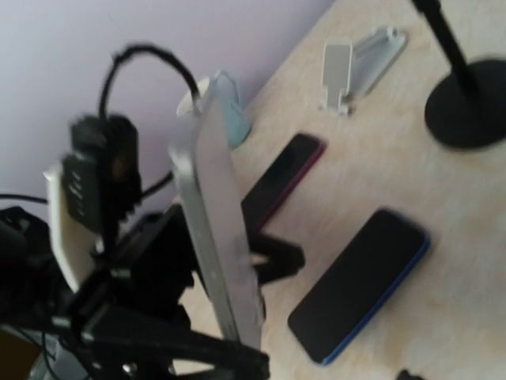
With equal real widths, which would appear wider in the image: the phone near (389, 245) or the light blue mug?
the phone

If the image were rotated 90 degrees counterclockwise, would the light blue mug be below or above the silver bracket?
below

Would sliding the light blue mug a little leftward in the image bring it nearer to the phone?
no

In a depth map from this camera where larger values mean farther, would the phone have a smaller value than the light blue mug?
yes

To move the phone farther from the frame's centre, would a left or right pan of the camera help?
left

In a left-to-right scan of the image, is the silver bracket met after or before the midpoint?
after

